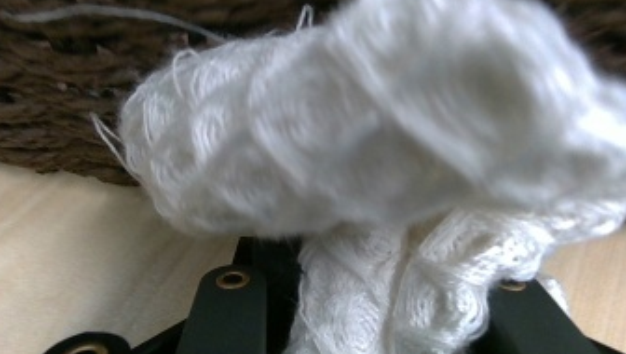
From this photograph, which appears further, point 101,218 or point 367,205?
point 101,218

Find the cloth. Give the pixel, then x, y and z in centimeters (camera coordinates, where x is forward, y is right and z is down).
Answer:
(399, 151), at (5.6, 1.2, -0.3)

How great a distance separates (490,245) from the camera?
65 mm

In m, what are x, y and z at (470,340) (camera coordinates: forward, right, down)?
(0.065, 0.026, 0.027)

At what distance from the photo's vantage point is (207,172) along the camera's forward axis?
0.062 m

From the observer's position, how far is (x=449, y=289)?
0.212ft

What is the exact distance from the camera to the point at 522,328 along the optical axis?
0.062m

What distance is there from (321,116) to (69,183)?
0.104 metres

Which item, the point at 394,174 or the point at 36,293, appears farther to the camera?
the point at 36,293

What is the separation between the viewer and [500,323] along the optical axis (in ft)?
0.207

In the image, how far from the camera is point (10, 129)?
0.110 m

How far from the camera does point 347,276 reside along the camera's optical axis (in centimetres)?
6.9

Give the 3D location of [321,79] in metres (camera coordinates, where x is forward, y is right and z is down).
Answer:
(0.055, 0.001, -0.013)

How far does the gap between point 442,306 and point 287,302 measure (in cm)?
2.7

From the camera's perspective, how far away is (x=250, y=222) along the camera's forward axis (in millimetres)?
65

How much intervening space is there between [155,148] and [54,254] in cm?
7.7

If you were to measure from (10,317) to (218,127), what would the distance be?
3.74 inches
